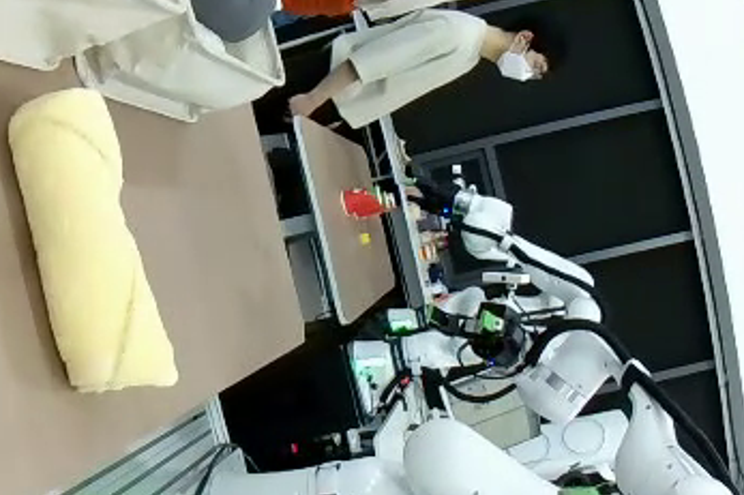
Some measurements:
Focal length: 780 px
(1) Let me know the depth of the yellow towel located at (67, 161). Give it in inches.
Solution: ~19.9 in.
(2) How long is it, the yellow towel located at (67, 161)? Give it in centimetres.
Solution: ~20.9 cm.
